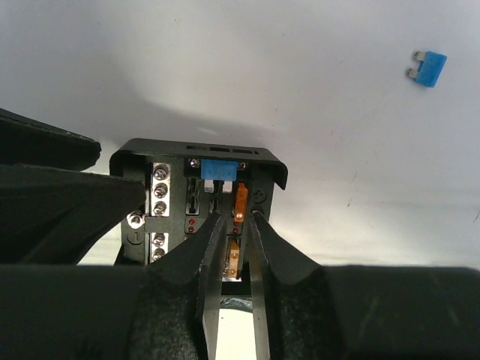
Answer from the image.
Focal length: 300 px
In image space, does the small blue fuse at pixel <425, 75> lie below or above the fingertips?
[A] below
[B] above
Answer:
[B]
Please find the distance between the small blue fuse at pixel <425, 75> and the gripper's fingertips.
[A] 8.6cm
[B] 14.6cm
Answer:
[B]
